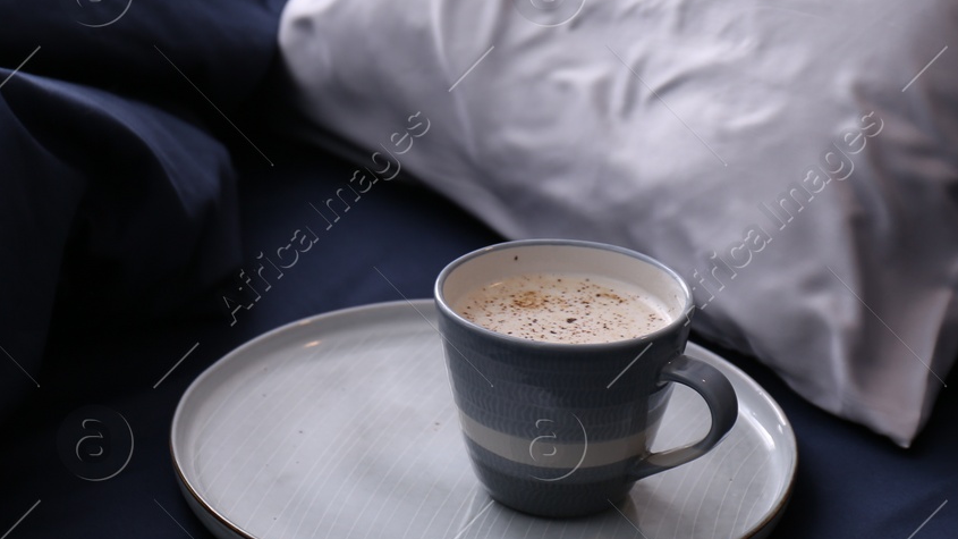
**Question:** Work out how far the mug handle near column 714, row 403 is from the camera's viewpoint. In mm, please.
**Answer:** 733 mm

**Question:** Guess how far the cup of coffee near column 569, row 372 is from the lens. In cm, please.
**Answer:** 70.3 cm

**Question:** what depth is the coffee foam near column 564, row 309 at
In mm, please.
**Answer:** 755 mm

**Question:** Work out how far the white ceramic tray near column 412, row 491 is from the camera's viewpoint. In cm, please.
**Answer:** 76.4 cm

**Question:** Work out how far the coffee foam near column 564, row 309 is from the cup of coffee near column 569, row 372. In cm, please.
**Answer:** 5.6 cm

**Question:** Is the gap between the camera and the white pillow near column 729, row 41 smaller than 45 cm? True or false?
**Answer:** false

